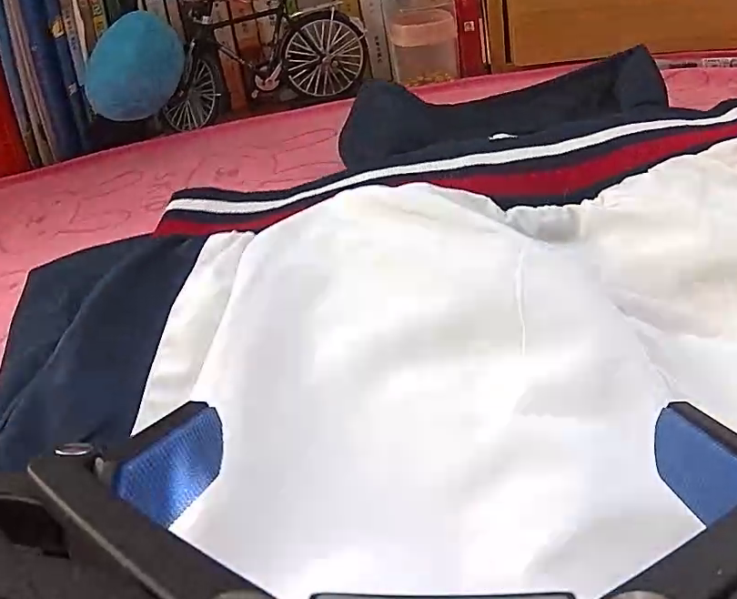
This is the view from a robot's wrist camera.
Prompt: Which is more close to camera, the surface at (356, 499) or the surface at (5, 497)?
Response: Should be the surface at (5, 497).

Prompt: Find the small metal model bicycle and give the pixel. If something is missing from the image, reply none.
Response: (256, 56)

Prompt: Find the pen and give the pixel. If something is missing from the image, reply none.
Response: none

